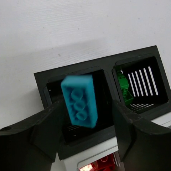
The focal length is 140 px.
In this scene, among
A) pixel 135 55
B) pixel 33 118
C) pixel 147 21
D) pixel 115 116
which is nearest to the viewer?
pixel 33 118

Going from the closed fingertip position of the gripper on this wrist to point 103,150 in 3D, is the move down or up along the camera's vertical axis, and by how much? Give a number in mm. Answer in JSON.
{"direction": "down", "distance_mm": 64}

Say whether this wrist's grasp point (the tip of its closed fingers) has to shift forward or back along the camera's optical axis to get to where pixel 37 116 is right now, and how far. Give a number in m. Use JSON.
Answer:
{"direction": "back", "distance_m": 0.050}

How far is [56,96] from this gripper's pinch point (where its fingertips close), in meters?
0.14

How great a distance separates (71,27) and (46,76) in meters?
0.19

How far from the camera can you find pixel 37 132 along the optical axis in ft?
0.27

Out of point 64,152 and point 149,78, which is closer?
point 64,152

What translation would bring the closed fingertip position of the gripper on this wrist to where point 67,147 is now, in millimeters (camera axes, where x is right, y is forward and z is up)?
(-23, 15, -55)

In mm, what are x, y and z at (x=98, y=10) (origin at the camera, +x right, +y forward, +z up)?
(32, 342, 184)

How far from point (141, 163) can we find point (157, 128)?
0.063 feet

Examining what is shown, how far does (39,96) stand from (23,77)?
49 millimetres

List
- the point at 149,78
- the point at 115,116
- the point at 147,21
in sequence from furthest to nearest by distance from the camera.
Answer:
the point at 147,21, the point at 149,78, the point at 115,116

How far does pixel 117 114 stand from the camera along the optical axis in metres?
0.11

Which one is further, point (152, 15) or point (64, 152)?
point (152, 15)

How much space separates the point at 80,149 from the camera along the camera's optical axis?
16.8 cm

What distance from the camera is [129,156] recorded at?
78 millimetres

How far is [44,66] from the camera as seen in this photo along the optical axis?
0.970ft

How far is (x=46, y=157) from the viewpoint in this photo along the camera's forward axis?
0.10 m

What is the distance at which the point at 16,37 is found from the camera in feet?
0.94

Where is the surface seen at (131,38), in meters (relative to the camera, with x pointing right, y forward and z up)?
(0.120, 0.357, 0.121)

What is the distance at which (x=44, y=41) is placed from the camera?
0.30 meters

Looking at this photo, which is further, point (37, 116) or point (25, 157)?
point (37, 116)

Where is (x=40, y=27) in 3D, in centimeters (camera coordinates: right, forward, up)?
(-9.6, 30.2, 12.3)

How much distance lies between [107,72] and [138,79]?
106 mm

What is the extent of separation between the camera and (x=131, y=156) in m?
0.07

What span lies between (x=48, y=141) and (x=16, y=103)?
0.21 meters

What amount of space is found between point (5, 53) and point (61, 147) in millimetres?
219
